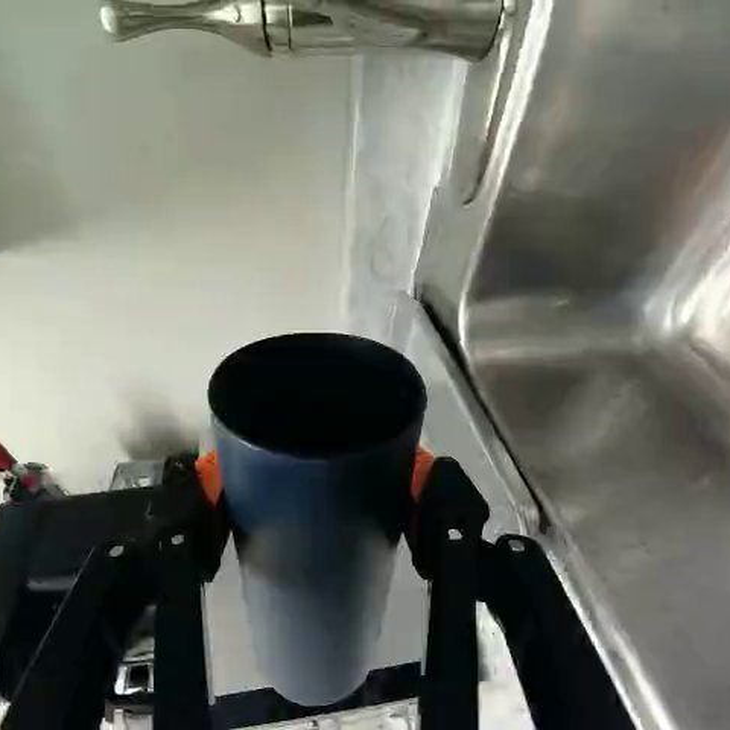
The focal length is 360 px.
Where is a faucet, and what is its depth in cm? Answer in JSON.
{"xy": [460, 29], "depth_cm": 24.2}
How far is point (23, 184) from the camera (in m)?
0.386
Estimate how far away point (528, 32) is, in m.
0.234
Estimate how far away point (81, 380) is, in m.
0.585
